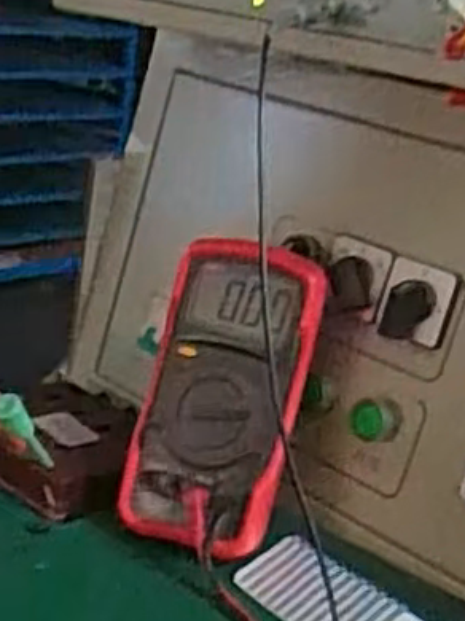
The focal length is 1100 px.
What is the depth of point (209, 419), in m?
0.68
